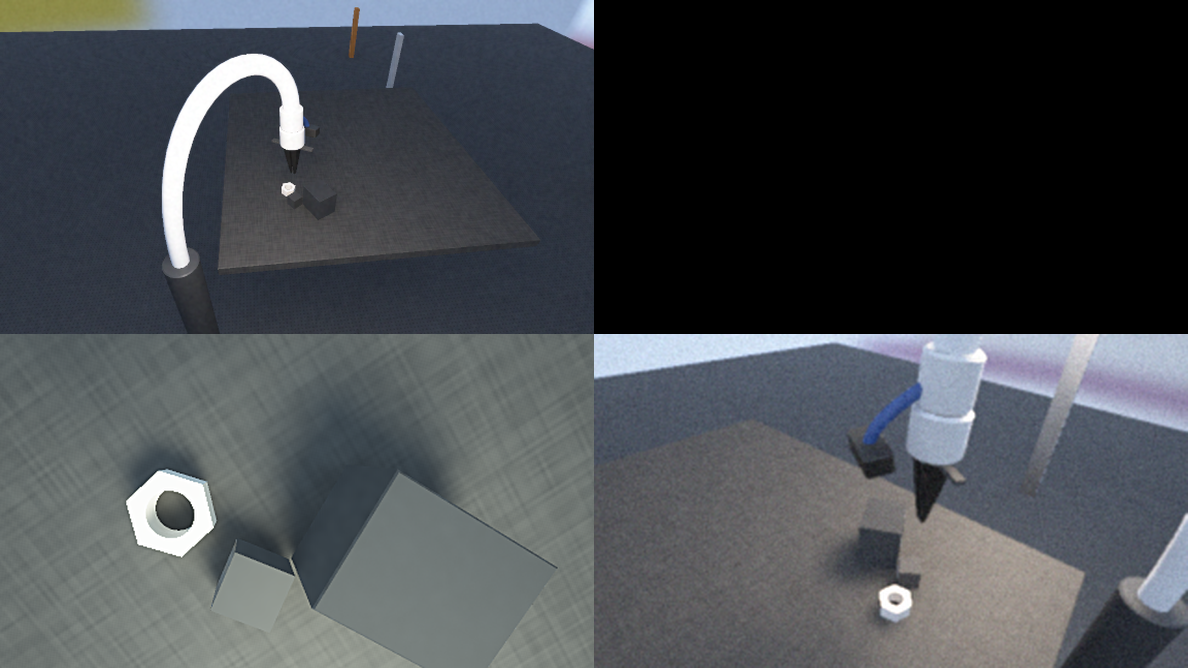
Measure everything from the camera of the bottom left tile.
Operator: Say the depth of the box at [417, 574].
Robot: 5.7 inches
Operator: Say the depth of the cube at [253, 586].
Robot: 7.2 inches
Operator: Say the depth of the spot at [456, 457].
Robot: 8.7 inches
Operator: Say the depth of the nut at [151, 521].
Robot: 7.5 inches
